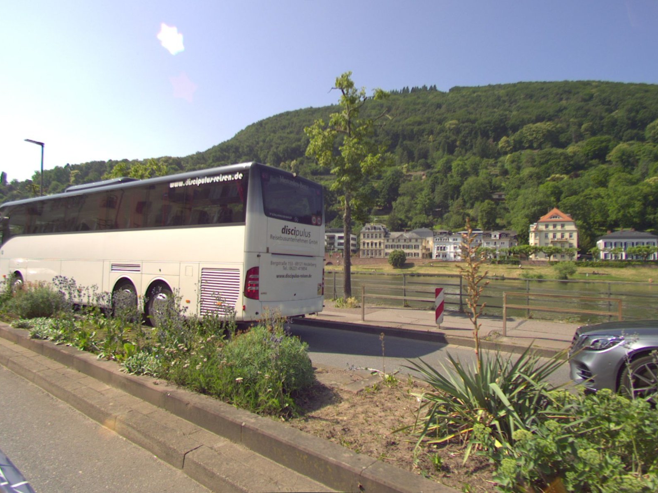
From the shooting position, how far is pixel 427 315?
1199cm

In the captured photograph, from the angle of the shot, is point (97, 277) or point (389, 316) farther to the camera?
point (389, 316)

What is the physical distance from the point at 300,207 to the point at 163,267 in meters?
3.24

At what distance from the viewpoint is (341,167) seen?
12.3 m

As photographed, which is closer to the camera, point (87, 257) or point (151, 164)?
point (87, 257)

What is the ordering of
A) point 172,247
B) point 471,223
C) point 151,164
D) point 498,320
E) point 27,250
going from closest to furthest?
point 471,223 → point 172,247 → point 498,320 → point 27,250 → point 151,164

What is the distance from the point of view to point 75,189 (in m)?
11.3

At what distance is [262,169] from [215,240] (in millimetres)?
1654

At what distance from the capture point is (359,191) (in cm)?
1244

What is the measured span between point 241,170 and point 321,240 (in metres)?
2.30

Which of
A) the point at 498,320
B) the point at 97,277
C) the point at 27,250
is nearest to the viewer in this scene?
the point at 97,277

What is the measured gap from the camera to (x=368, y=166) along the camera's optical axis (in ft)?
37.9

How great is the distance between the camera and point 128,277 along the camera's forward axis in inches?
368

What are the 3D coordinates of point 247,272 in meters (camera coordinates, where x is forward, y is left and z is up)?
(7.42, 1.49, -0.47)

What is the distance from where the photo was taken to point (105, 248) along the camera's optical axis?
9956 millimetres

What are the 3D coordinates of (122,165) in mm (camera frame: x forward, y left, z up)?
(19593, 10072, 3853)

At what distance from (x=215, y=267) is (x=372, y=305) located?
24.2 ft

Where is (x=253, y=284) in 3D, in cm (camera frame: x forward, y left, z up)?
(728, 136, -67)

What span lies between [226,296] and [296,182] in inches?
103

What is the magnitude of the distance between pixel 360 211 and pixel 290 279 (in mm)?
5936

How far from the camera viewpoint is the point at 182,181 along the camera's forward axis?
8.55 m

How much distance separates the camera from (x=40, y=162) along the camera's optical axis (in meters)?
19.7
